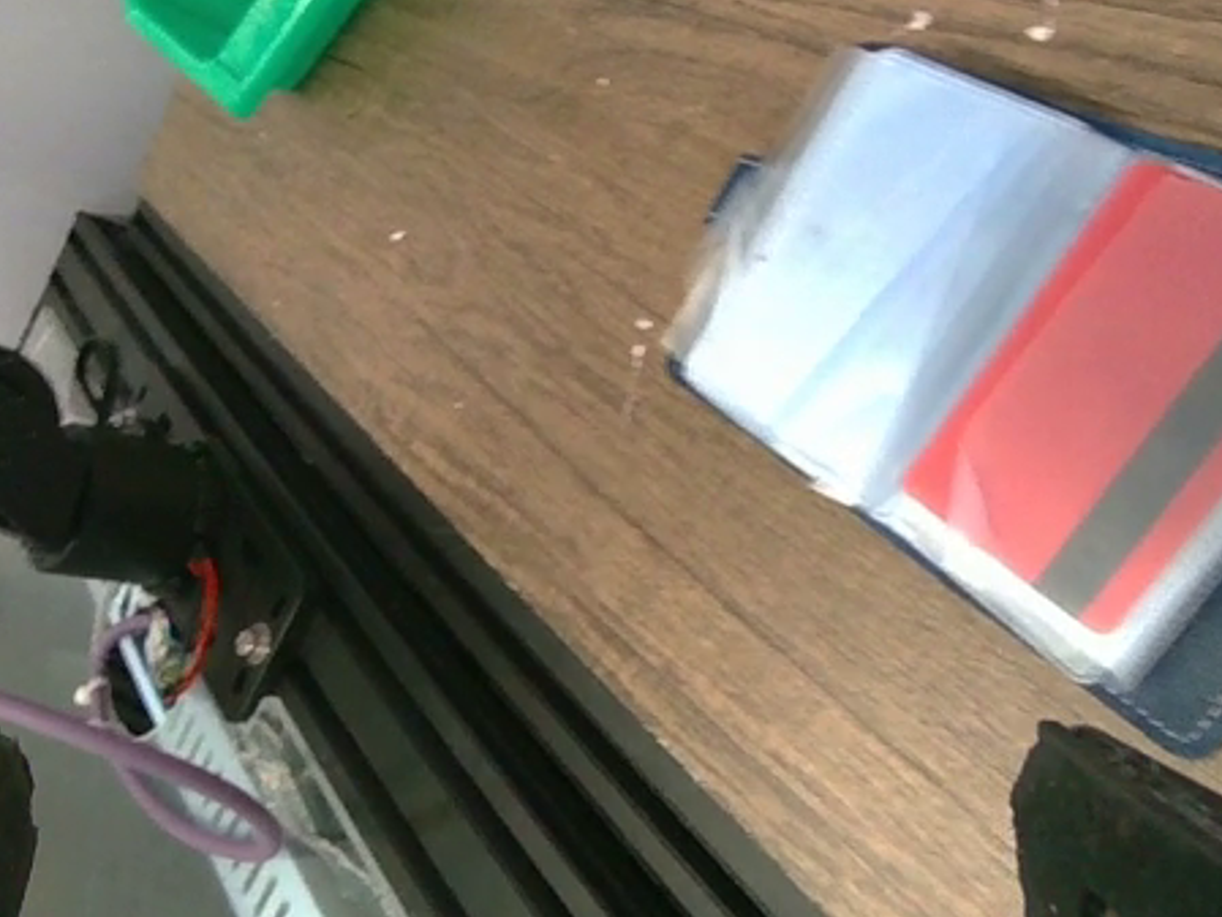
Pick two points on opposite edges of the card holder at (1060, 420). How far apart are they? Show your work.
Physical span ~ 10.2 cm
Edges: (916, 553), (1216, 148)
Span in pixels = sqrt((1216 - 916)**2 + (553 - 148)**2) = 504 px
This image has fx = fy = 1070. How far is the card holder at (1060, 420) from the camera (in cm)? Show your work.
Distance = focal length * physical span / span in pixels = 1070 * 10.2 / 504 = 21.7 cm
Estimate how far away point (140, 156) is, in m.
0.69
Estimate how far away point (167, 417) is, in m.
0.51
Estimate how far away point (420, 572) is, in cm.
37.0
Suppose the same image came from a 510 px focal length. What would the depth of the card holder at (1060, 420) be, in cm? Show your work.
Distance = focal length * physical span / span in pixels = 510 * 10.2 / 504 = 10.3 cm
